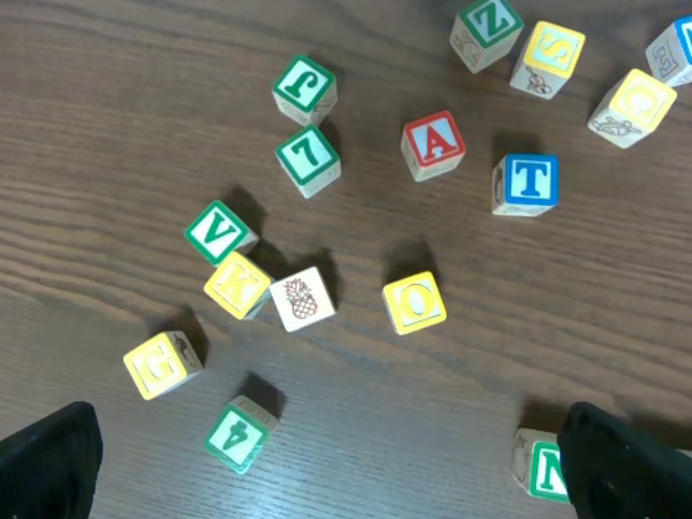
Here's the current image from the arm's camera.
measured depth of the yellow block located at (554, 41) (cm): 28.6
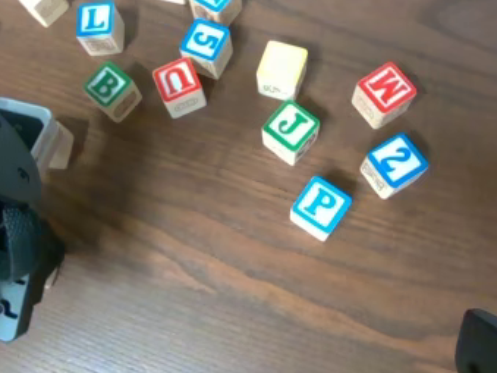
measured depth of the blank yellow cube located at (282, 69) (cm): 34.5
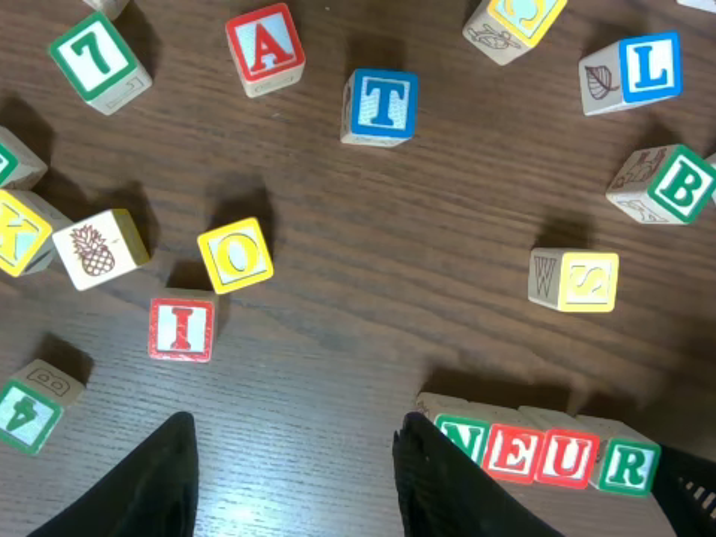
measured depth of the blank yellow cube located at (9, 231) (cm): 22.0
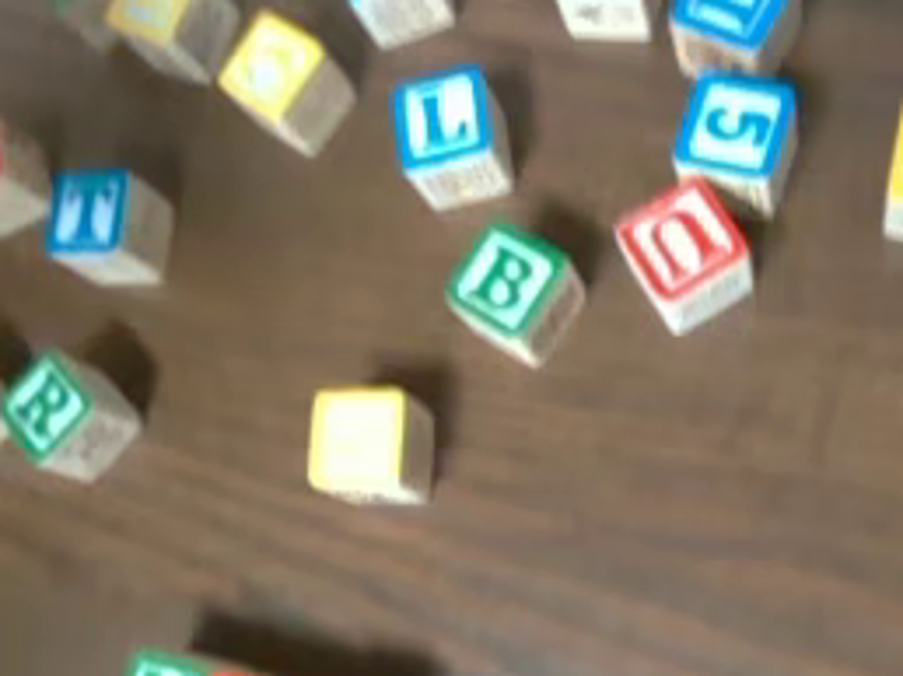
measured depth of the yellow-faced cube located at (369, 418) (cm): 35.4
